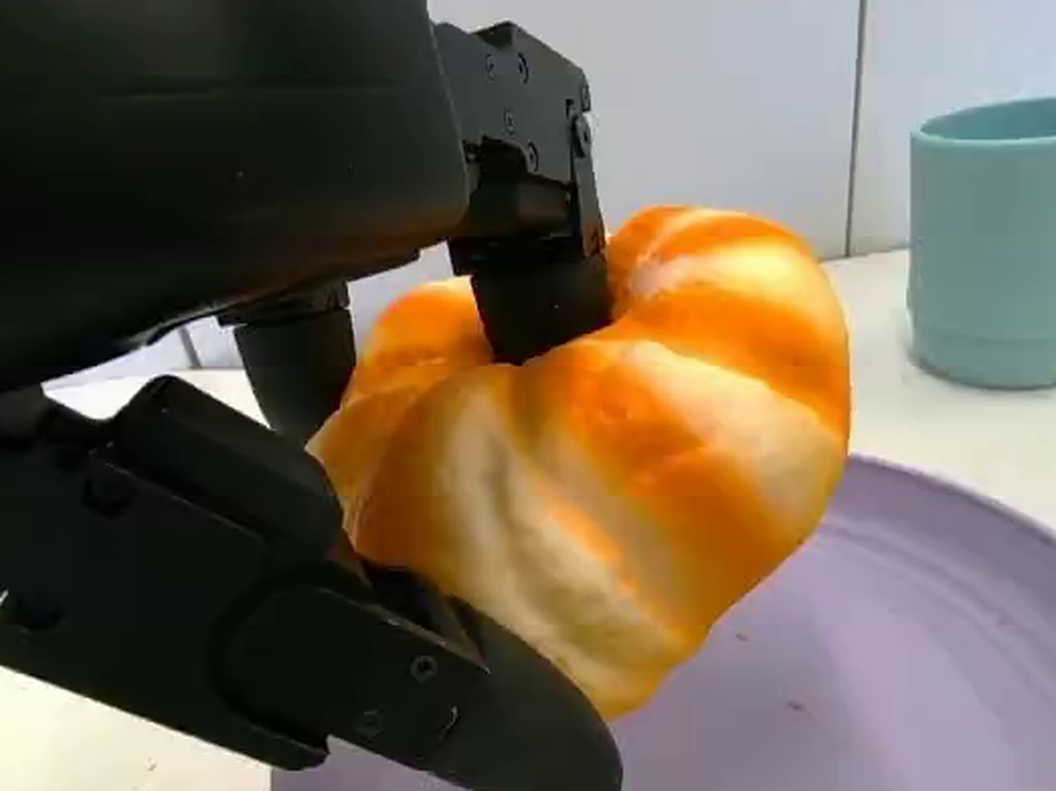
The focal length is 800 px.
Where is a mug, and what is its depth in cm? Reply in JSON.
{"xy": [1010, 179], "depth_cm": 27.1}
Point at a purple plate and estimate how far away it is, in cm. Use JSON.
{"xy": [885, 739], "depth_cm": 18.6}
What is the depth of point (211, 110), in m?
0.062
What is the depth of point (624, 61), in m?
0.408
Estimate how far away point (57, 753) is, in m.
0.236
